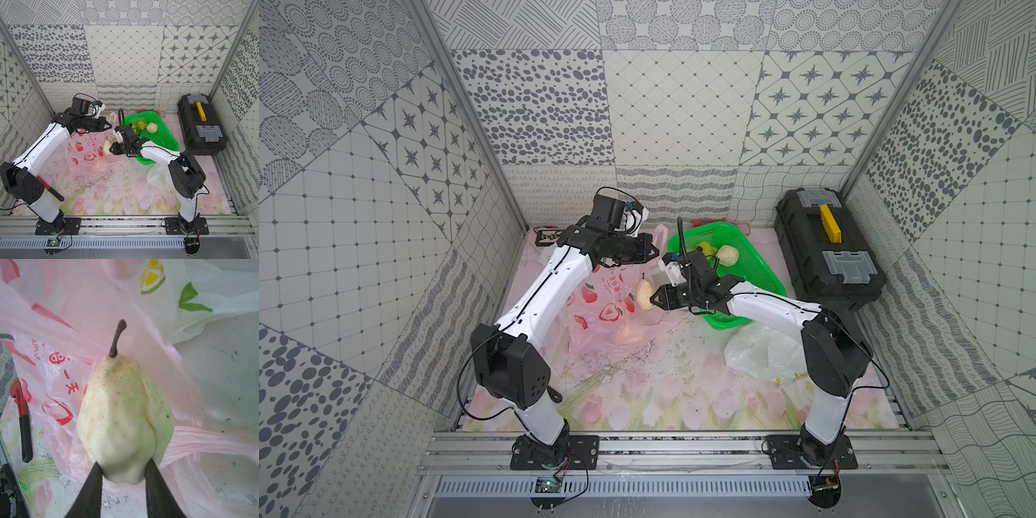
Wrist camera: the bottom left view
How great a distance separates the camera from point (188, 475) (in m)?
0.182

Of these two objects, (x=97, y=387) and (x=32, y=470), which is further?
(x=32, y=470)

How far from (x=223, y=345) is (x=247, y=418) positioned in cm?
8.2

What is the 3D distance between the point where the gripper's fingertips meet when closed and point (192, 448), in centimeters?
12.2

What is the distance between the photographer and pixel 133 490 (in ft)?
0.693

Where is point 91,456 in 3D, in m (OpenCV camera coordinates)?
(-0.023, 0.038, 0.087)

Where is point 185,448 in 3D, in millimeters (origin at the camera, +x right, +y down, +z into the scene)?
(70, 70, 187)

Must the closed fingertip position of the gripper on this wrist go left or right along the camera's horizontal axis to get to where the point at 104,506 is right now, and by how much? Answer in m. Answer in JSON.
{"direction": "left", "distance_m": 0.034}

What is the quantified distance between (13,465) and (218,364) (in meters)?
0.514

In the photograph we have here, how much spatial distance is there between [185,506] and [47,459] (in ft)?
0.930

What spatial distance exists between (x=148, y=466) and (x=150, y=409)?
0.031 m

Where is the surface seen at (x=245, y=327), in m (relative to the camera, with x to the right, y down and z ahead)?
(0.135, -0.066, 0.175)

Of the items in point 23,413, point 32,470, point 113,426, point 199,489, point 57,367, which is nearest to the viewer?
point 113,426

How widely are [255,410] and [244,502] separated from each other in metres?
0.088

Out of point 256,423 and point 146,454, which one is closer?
point 146,454

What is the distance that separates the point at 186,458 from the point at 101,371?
0.158 m

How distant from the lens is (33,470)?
1.085 feet

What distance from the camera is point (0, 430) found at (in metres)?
0.450

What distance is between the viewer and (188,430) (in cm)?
18.9

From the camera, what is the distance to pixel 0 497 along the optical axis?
32.1cm

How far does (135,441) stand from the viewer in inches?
3.22

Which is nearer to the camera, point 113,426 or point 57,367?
point 113,426

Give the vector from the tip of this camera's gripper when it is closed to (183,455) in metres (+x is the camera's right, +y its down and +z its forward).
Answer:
(0.072, 0.029, 0.091)

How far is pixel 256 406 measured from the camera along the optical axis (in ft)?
0.530

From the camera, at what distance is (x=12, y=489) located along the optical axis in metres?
0.345

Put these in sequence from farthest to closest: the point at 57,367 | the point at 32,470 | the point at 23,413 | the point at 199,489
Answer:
the point at 23,413 → the point at 32,470 → the point at 199,489 → the point at 57,367

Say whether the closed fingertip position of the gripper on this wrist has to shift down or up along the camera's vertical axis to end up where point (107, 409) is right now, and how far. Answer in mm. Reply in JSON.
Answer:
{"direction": "up", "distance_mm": 38}
